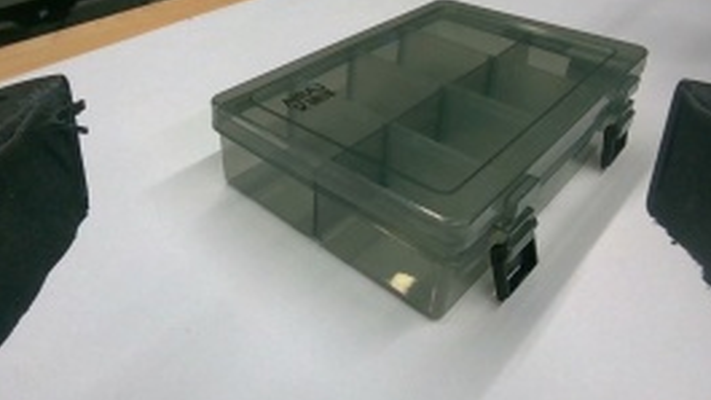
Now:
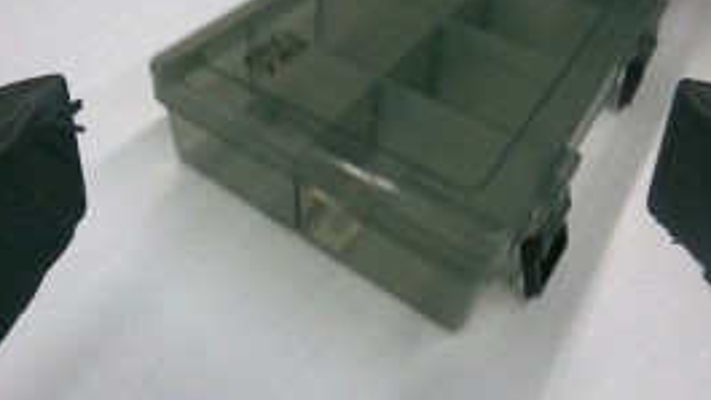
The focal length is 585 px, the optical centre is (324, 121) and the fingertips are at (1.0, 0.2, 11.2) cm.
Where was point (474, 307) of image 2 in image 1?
[452, 302]
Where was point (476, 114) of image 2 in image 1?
[460, 148]
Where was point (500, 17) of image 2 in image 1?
[500, 87]
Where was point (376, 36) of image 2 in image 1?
[395, 95]
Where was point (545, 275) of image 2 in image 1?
[515, 283]
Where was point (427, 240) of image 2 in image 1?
[409, 229]
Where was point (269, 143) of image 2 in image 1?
[297, 159]
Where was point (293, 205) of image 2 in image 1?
[313, 213]
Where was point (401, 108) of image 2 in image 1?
[403, 142]
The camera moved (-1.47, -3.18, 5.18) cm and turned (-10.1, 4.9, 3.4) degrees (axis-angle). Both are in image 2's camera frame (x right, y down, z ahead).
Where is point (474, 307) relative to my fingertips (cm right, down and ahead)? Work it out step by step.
Same point in image 1: (452, 302)
Lens distortion: small
With the camera's turn undone = (452, 302) rotated by (10.1, -4.9, -3.4) degrees = (404, 186)
Disparity in y = 186 − 307 = -121 px
Pixels from centre = 186 − 121 = 65 px
Depth = (focal length × move down − pixels from centre × move ahead) / disparity = (585 × (-3.18) − 65 × 5.18) / (-121) = (-1860.3 − 336.7) / (-121) = -2197 / (-121) = 18.2 cm
Right of the camera = (x − centre x) × depth / focal length = (474 − 324) × 18.2 / 585 = 4.7 cm
Down from the camera = (y − centre y) × depth / focal length = (307 − 121) × 18.2 / 585 = 5.8 cm
Offset = (right, down, depth) − fingertips = (4.7, 5.8, 18.2) − (1.0, 0.2, 11.2) = (3.7, 5.6, 7.0) cm
Would closing now pinch that exact spot? no
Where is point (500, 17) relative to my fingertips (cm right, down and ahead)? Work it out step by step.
Same point in image 1: (500, 87)
Lens distortion: small
With the camera's turn undone = (500, 87) rotated by (10.1, -4.9, -3.4) degrees = (445, -26)
Disparity in x = 445 − 500 = -55 px
Pixels from centre = 445 − 324 = 121 px
Depth = (focal length × move right − pixels from centre × move ahead) / disparity = (585 × (-1.47) − 121 × 5.18) / (-55) = (-859.95 − 626.78) / (-55) = -1486.73 / (-55) = 27.0 cm
Right of the camera = (x − centre x) × depth / focal length = (500 − 324) × 27.0 / 585 = 8.1 cm
Down from the camera = (y − centre y) × depth / focal length = (17 − 121) × 27.0 / 585 = -4.8 cm
Offset = (right, down, depth) − fingertips = (8.1, -4.8, 27.0) − (1.0, 0.2, 11.2) = (7.1, -5.0, 15.8) cm
Would closing now pinch that exact spot? no
